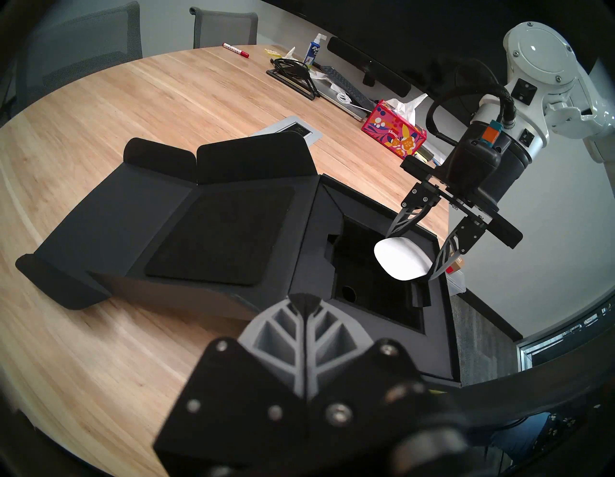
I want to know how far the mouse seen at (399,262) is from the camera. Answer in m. Somewhere near 0.254 metres.
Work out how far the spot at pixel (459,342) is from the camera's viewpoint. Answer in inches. That's 59.1 inches.
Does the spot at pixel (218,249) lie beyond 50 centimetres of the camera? no
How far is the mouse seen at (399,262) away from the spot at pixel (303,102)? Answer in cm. My estimate is 79.4 centimetres.
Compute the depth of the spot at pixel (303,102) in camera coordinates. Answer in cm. The camera is 83.5 centimetres from the spot at pixel (303,102).
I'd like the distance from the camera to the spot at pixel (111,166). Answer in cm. Approximately 36.0 centimetres.
